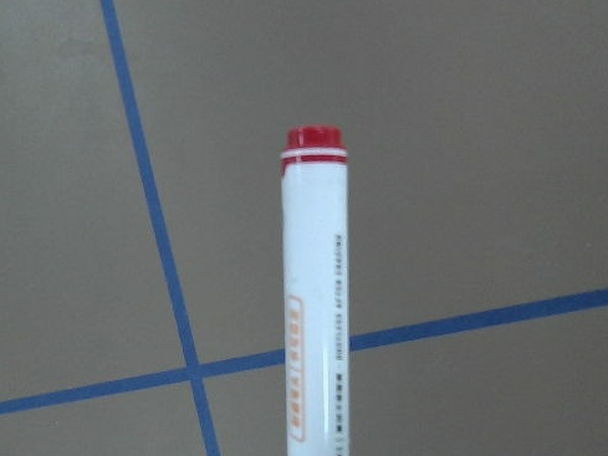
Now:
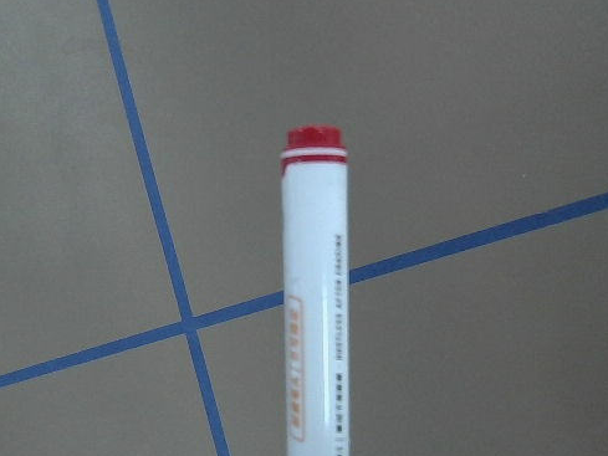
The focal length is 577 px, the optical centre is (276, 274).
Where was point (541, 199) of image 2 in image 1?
[599, 273]
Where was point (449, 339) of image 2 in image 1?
[480, 417]
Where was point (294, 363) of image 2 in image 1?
moved
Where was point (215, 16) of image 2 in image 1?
[235, 27]
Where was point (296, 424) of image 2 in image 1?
moved
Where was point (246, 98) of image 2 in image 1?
[267, 127]
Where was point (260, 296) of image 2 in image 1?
[270, 350]
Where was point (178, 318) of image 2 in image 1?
[182, 364]
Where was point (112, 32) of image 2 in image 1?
[116, 36]
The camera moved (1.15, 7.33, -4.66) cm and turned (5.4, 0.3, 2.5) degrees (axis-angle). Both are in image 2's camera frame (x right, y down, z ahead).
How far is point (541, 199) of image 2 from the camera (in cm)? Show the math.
Match in image 1: (599, 273)
Lens distortion: small
With the camera's turn undone = (599, 273) rotated by (-5.4, -0.3, -2.5) degrees = (597, 313)
Shift in y = 313 − 199 = 114 px
Pixels from centre = 313 − 274 = 39 px
Depth = (focal length × move down − pixels from centre × move ahead) / shift = (577 × 7.33 − 39 × (-4.66)) / 114 = (4229.41 − (-181.74)) / 114 = 4411.15 / 114 = 38.7 cm
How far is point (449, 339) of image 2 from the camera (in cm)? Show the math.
Match in image 1: (480, 417)
Lens distortion: small
With the camera's turn undone = (480, 417) rotated by (-5.4, -0.3, -2.5) degrees = (490, 467)
Shift in y = 467 − 339 = 128 px
Pixels from centre = 467 − 274 = 193 px
Depth = (focal length × move down − pixels from centre × move ahead) / shift = (577 × 7.33 − 193 × (-4.66)) / 128 = (4229.41 − (-899.38)) / 128 = 5128.79 / 128 = 40.1 cm
